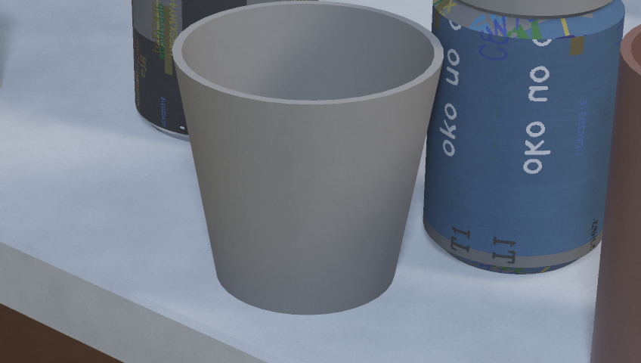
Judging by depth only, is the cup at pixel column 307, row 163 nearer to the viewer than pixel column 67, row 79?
Yes
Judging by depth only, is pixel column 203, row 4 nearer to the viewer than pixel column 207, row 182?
No
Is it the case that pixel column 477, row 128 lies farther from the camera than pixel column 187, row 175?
No
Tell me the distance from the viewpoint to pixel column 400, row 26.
604 mm
